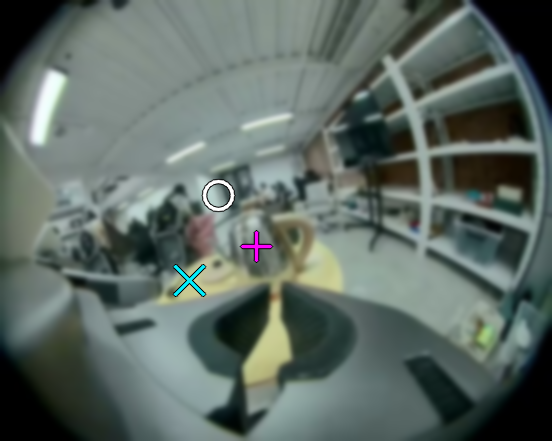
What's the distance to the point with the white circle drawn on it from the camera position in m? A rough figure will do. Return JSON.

{"value_m": 5.5}

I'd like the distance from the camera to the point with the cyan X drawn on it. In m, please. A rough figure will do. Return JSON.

{"value_m": 0.4}

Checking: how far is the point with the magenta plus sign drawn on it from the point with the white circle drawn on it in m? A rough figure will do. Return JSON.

{"value_m": 5.9}

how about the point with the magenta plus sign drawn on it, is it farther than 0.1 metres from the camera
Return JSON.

{"value": true}

